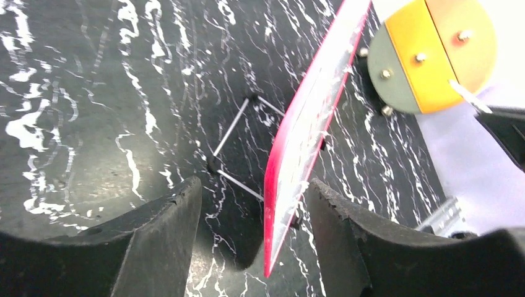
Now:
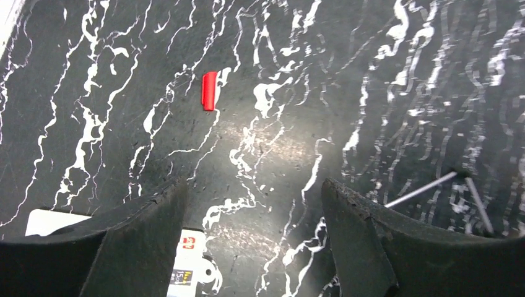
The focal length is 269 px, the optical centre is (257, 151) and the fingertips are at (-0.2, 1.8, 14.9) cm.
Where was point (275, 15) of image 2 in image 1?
out of view
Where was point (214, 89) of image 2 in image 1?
out of view
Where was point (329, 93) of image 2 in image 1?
[99, 93]
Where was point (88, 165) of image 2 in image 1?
out of view
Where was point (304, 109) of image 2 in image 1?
[82, 121]
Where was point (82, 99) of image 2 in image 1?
out of view
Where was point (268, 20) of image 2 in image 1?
out of view
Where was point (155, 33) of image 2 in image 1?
out of view
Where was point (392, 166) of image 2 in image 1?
[199, 121]
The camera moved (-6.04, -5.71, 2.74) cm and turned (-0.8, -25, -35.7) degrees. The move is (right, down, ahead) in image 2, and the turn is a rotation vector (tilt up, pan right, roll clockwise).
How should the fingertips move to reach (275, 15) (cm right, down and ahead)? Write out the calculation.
In image 1: out of view, so can't triangulate
Depth ≈ 31.1 cm
Right of the camera ≈ 2.1 cm
Down from the camera ≈ -15.9 cm
From the fingertips = (right, down, depth) - fingertips = (2.1, -15.9, 31.1) - (-0.2, 1.8, 14.9) = (2.3, -17.7, 16.2) cm
Between the fingers? no
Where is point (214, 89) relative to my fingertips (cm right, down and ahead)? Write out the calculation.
In image 1: out of view, so can't triangulate
Depth ≈ 29.2 cm
Right of the camera = (x - centre x) × depth / focal length = (214 - 257) × 29.2 / 269 = -4.7 cm
Down from the camera = (y - centre y) × depth / focal length = (89 - 151) × 29.2 / 269 = -6.7 cm
From the fingertips = (right, down, depth) - fingertips = (-4.7, -6.7, 29.2) - (-0.2, 1.8, 14.9) = (-4.5, -8.5, 14.3) cm
Between the fingers? no
